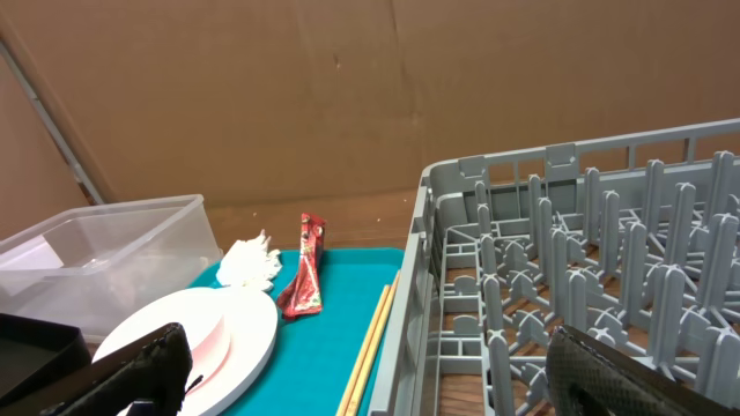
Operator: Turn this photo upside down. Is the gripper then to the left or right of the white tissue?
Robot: left
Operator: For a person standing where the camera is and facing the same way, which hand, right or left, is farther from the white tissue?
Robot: right
